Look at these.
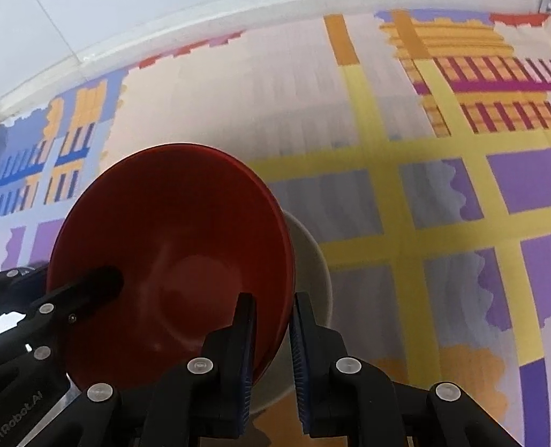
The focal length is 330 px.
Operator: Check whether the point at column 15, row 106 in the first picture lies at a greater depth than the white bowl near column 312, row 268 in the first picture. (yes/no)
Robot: Yes
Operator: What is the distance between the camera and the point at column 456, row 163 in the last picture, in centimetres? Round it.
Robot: 25 centimetres
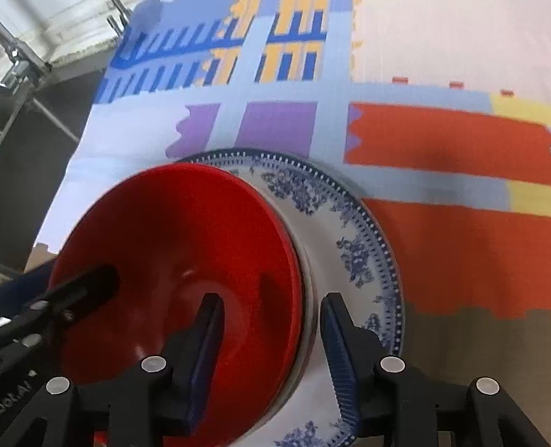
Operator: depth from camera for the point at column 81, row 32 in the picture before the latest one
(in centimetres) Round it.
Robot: 34 centimetres
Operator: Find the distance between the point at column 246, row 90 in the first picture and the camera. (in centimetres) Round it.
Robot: 33 centimetres
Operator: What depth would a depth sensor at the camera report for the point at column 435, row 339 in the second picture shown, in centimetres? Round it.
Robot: 17 centimetres
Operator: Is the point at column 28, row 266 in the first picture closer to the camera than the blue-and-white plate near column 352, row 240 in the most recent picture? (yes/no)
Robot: No
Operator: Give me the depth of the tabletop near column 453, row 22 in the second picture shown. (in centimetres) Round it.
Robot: 25 centimetres
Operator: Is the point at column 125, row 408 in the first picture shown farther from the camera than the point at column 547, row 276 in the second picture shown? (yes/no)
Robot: No
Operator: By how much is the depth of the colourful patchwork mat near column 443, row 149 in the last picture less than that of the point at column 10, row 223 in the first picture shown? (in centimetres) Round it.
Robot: 12 centimetres
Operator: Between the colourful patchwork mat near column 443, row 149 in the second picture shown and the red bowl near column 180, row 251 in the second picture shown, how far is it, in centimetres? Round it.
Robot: 19 centimetres
